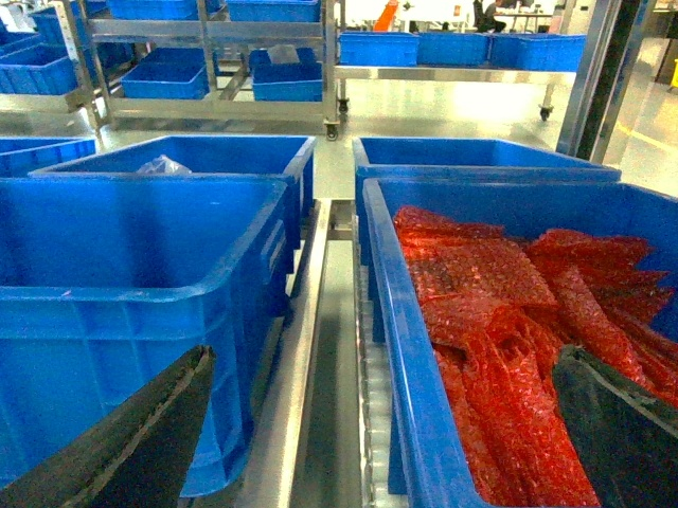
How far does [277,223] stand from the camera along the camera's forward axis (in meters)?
0.43

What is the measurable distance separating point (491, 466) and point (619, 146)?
801 mm

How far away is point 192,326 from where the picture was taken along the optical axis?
0.25 m

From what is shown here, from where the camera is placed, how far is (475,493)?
14.2 centimetres

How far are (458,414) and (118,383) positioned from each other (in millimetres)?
210

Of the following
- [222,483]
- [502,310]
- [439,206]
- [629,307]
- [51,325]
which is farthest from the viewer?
[439,206]

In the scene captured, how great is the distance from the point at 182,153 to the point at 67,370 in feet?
2.65

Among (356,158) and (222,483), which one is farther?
(356,158)

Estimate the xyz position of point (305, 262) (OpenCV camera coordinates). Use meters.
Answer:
(-0.067, -0.001, 0.684)

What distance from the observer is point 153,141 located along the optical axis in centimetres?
92.3

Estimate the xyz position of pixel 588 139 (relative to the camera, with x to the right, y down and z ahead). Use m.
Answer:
(0.449, -0.233, 0.790)

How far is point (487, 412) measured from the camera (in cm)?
25.4

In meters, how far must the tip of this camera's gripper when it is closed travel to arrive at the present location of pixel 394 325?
0.13

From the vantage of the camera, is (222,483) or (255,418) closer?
(222,483)

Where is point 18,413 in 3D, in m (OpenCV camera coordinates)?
(-0.211, 0.096, 0.273)

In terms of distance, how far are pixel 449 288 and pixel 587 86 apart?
579 mm

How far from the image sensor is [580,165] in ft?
2.10

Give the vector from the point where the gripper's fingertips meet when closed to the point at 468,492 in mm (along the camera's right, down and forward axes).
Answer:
(31, 53, 40)

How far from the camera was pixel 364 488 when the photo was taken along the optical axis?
33.8cm

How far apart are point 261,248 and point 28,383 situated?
18.5cm

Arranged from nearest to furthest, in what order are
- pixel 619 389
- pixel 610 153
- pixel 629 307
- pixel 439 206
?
pixel 619 389 → pixel 629 307 → pixel 439 206 → pixel 610 153

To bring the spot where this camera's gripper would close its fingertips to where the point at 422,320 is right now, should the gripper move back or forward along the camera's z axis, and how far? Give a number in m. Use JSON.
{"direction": "forward", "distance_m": 0.131}

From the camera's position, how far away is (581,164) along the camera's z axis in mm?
638

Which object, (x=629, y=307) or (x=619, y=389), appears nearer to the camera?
(x=619, y=389)

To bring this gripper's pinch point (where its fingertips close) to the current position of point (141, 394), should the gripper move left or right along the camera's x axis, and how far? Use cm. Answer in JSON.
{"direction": "left", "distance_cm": 4.8}

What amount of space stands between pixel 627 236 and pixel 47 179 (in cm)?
74.1

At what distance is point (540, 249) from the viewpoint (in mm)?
483
